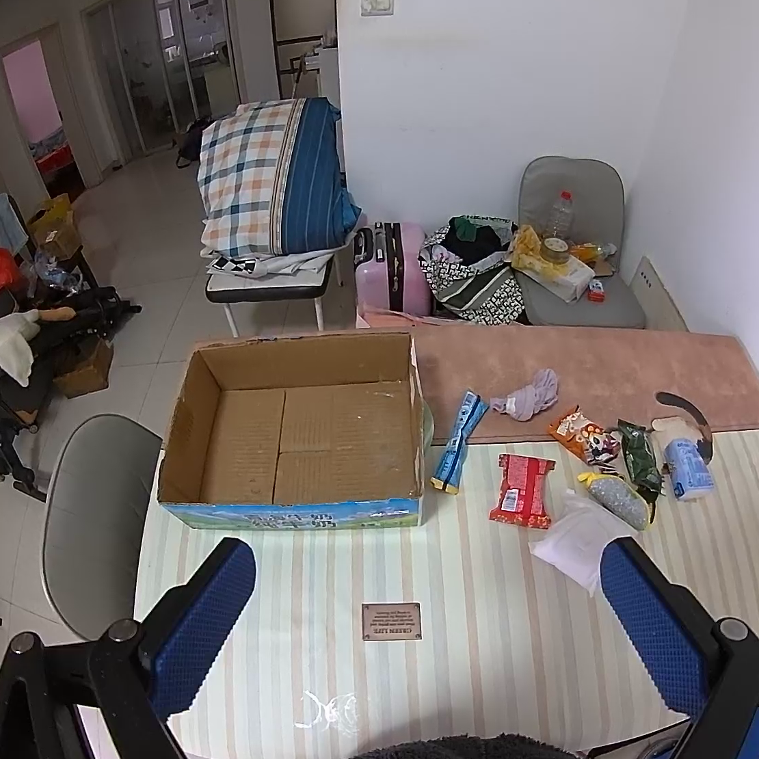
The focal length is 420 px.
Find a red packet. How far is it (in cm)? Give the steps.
Location: (520, 506)
Edges: (519, 525), (529, 457)
Apparent size = √((529 − 519)² + (525 − 457)²) = 69 px
Physical size ≈ 9.8 cm
Depth = focal length × physical size ÷ apparent size = 420 × 9.8 ÷ 69 = 59.7 cm
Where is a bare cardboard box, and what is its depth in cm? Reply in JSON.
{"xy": [285, 431], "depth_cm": 61.5}
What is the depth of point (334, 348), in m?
0.60
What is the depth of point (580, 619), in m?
0.49
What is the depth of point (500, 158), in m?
1.15
